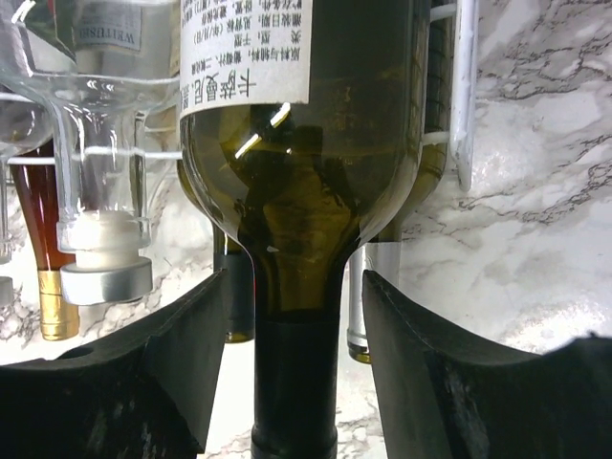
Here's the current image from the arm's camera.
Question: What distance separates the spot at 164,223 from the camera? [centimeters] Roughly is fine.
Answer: 32

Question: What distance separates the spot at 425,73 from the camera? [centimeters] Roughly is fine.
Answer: 10

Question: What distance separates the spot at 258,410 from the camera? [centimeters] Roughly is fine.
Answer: 12

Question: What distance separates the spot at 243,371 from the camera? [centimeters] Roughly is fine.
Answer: 30

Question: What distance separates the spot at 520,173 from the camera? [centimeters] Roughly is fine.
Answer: 22

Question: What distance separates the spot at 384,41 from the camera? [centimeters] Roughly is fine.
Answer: 9

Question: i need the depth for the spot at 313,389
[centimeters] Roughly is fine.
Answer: 11

